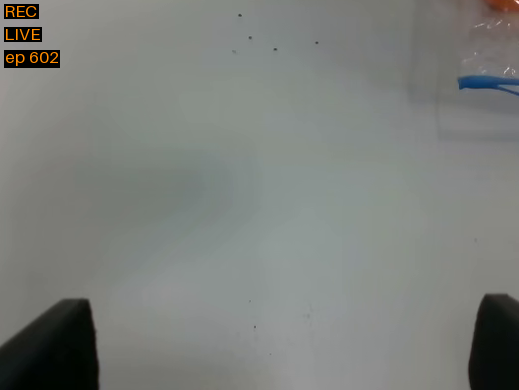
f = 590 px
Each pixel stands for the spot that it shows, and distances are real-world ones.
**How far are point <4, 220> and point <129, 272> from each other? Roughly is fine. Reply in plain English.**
Straight line: 63 mm.

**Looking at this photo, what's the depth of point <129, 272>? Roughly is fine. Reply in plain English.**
Depth: 264 mm.

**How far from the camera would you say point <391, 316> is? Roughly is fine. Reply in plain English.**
Approximately 256 mm.

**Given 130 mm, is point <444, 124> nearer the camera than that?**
no

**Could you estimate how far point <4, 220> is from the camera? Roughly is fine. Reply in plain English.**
Roughly 274 mm.

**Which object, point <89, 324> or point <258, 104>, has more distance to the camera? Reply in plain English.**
point <258, 104>

